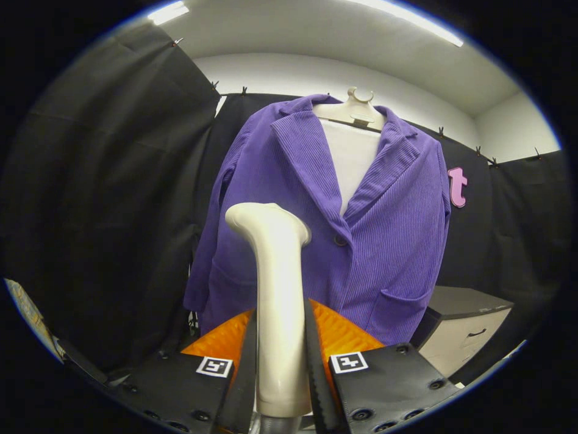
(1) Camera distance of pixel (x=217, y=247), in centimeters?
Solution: 27.0
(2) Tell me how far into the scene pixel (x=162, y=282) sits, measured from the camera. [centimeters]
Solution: 77.7
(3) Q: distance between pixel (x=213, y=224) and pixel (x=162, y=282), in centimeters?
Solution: 77.8
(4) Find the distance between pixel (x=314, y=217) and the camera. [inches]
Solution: 10.6
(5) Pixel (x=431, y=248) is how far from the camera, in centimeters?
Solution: 26.1
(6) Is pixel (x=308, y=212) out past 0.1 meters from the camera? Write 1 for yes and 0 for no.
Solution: 1
